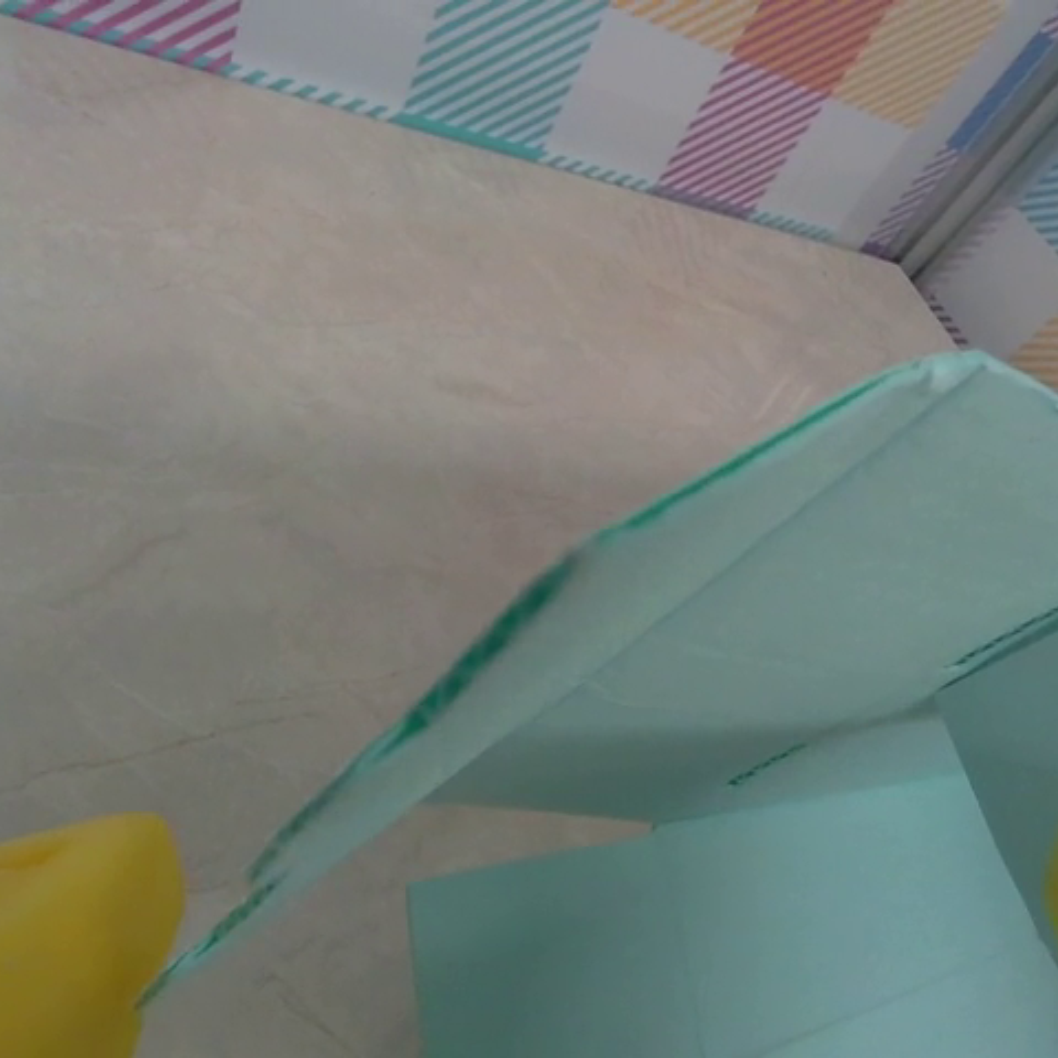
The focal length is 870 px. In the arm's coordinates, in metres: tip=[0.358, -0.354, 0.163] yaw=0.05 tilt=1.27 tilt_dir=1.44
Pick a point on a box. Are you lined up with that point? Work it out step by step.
Box: pixel (860, 574)
Going straight down, the gripper lands: below the image
Offset right in the image ≈ 0.006 m
Offset up in the image ≈ 0.014 m
Image right, in the arm's axes = (cos(yaw), sin(yaw)) = (cos(0.05), sin(0.05)) = (0.999, 0.050)
Image up, in the arm's axes = (-sin(yaw), cos(yaw)) = (-0.050, 0.999)
Move = offset right * image right + offset up * image up = 0.006 * (0.999, 0.050) + 0.014 * (-0.050, 0.999) = (0.005, 0.014) m
Target = tip + move = (0.358, -0.354) + (0.005, 0.014) = (0.363, -0.340) m
Distance to move = sqrt(0.005^2 + 0.014^2) = 0.015 m
Lined up (within 0.02 m)? 0.015 < 0.02, so yes
